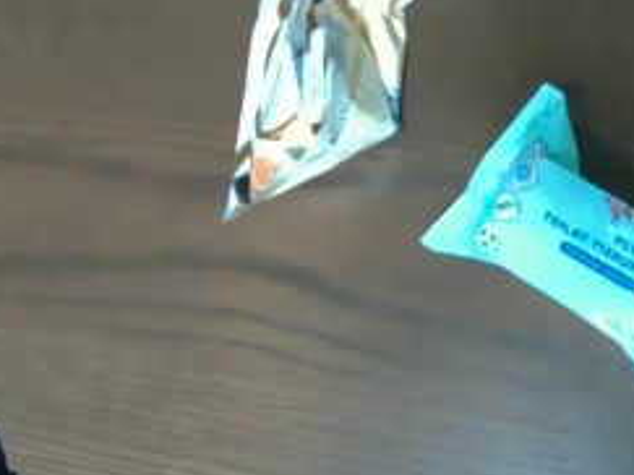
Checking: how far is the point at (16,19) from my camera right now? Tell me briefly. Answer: From the lens, the point at (16,19) is about 50.7 cm away.
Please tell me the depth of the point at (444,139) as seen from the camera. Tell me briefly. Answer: From where the picture was taken, the point at (444,139) is about 39.1 cm away.
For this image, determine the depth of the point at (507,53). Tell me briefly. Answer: Seen from the camera, the point at (507,53) lies at a depth of 38.4 cm.
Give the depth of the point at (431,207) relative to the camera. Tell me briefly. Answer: The depth of the point at (431,207) is 38.8 cm.
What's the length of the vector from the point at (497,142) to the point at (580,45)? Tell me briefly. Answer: The straight-line distance between the point at (497,142) and the point at (580,45) is 7.0 cm.
